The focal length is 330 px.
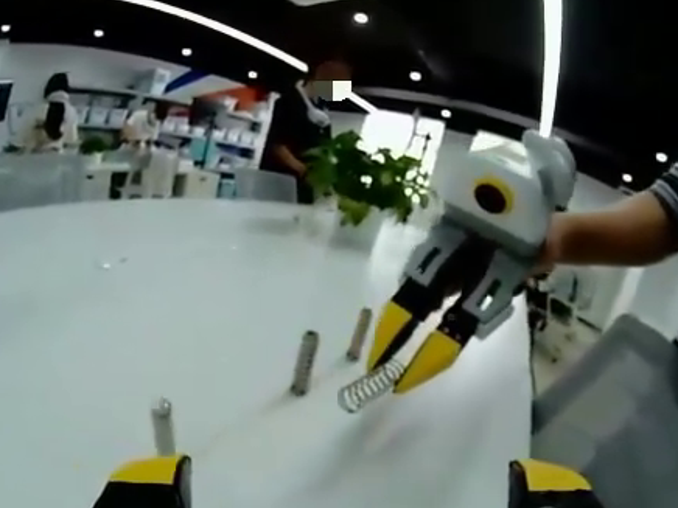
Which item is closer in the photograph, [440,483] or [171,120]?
[440,483]

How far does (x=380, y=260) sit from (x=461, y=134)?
4499mm

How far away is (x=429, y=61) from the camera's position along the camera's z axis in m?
3.601

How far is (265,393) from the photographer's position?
25.2cm

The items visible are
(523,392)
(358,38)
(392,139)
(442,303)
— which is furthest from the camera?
(392,139)

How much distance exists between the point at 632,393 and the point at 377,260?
0.688 m

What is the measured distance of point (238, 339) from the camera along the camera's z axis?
326mm

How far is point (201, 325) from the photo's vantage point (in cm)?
33.3

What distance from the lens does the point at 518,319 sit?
0.670 meters

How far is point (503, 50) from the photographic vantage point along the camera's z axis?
2.743 m

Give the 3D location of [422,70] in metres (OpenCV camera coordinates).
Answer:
(1.062, -2.544, 3.897)

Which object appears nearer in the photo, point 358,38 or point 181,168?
point 181,168

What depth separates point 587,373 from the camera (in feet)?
0.957

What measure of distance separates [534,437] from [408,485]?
0.761 feet

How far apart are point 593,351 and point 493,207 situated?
0.272 meters

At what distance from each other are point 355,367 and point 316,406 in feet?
0.277

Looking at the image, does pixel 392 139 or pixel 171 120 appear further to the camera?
pixel 392 139

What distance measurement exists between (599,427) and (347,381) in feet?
0.888

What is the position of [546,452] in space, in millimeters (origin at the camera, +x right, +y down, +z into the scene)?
(233, 213, 263)

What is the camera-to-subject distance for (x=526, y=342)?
52.5 centimetres

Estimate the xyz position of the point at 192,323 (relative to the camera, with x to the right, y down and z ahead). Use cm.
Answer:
(-16.2, 7.1, 33.0)

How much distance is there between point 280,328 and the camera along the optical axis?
0.374 meters

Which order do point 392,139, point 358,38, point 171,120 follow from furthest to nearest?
1. point 392,139
2. point 171,120
3. point 358,38
